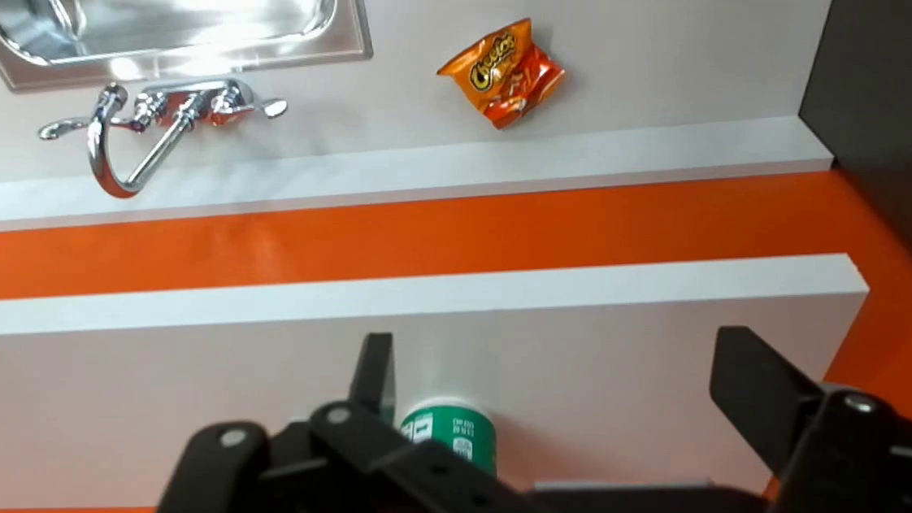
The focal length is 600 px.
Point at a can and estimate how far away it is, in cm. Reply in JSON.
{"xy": [462, 426], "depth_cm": 32.4}
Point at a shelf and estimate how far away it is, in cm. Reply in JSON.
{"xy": [159, 390], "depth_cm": 34.2}
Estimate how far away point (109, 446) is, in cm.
38.8
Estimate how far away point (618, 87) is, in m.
0.727
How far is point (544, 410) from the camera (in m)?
0.339
